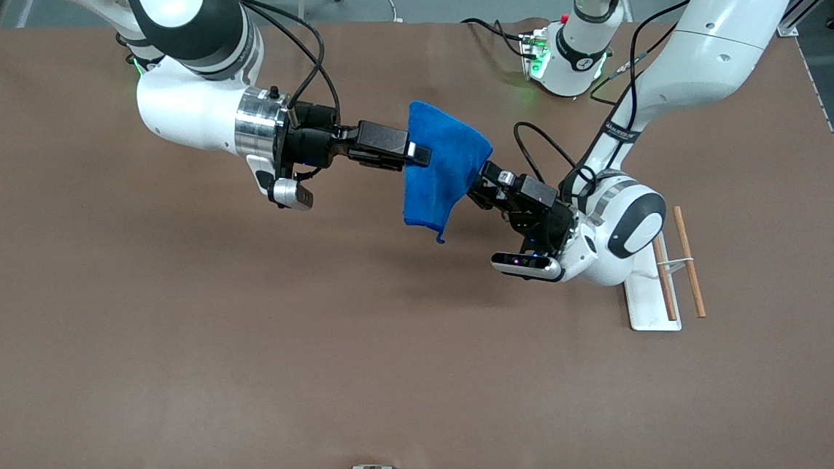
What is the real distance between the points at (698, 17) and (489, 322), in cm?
67.3
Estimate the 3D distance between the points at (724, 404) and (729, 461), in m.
0.111
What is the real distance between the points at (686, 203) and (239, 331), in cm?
112.2
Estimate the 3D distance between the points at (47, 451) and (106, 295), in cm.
34.3
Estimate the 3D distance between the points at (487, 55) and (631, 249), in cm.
80.9
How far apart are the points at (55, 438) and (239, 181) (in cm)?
69.5
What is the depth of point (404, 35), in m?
1.353
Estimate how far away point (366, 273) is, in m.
1.120
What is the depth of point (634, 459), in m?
0.971
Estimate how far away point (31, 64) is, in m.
1.351
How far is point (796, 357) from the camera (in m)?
1.029
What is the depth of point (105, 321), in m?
1.096
